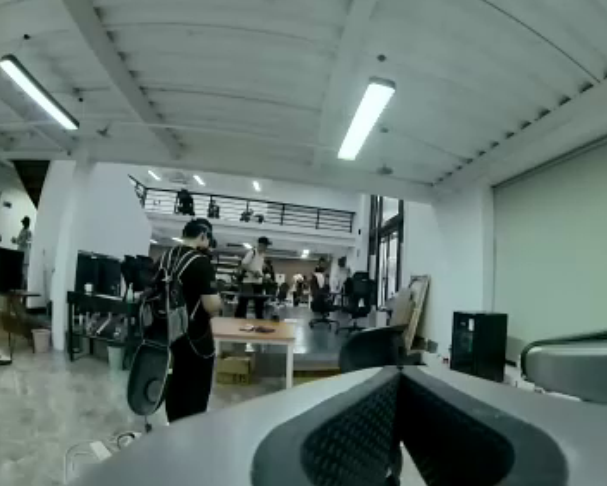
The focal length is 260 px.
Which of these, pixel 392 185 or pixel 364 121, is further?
pixel 392 185

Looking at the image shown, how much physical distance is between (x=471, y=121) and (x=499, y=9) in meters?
1.268

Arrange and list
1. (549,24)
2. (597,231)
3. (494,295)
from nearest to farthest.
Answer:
(549,24), (597,231), (494,295)

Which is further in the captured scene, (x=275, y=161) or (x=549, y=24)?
(x=275, y=161)

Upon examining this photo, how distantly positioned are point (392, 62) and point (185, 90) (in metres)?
1.954

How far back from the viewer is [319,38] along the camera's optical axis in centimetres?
160.0

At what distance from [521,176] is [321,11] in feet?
8.810

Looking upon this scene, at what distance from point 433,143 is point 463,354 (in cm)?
236.4

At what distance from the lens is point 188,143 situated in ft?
11.719

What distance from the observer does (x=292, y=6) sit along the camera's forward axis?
137.4 cm

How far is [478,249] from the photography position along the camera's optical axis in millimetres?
2706

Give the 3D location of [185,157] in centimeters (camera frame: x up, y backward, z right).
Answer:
(115.5, -368.4, -169.1)

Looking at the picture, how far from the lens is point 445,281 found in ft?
11.047

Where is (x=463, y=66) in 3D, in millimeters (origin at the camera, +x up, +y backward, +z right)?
(1364, -1464, 1085)

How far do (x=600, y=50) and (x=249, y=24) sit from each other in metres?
2.494

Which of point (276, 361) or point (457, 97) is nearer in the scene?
point (457, 97)

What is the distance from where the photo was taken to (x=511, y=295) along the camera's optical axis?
2.282 metres

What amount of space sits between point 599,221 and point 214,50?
3549 millimetres

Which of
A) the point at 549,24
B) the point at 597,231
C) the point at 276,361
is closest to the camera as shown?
the point at 549,24

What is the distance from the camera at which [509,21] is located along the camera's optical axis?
964 mm

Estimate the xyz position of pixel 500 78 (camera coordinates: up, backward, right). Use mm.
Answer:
(1342, -1424, 1431)

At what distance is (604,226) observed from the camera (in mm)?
1224

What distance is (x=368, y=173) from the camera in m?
3.742
